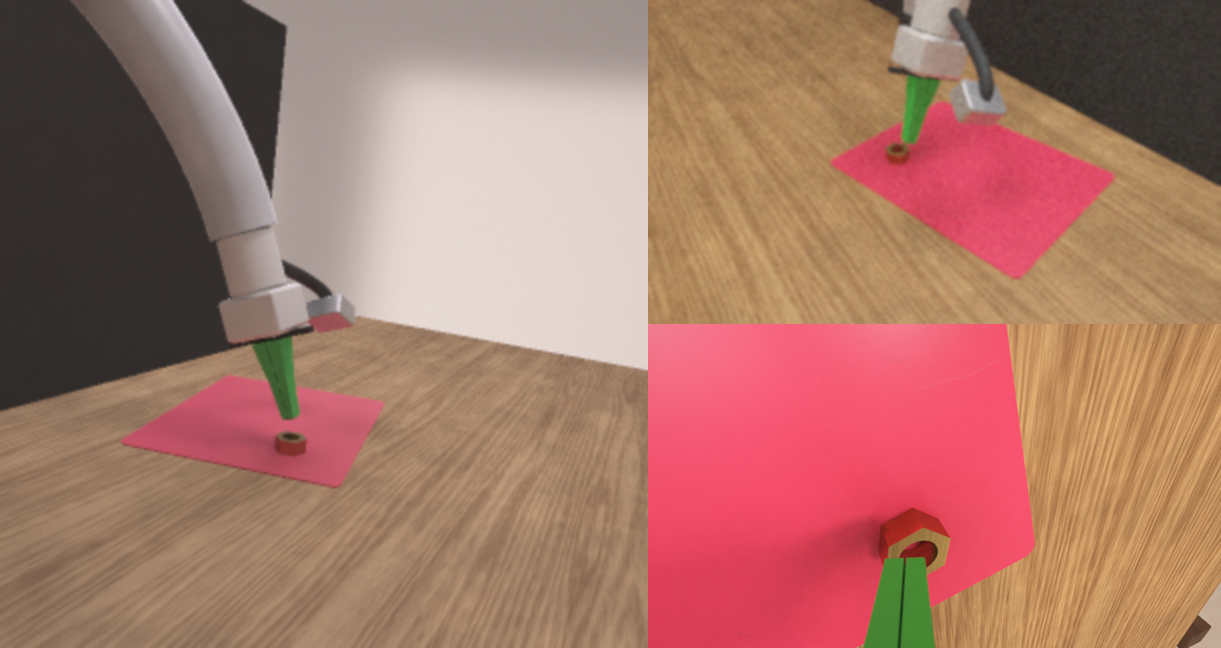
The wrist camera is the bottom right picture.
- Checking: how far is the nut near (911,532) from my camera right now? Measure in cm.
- 12.3 centimeters
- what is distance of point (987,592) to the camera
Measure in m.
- 0.190 meters
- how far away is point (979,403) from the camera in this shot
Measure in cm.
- 11.9 centimeters
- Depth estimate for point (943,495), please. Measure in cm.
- 13.6 centimeters
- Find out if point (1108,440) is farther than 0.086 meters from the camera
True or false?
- true
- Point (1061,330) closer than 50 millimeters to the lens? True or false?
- false
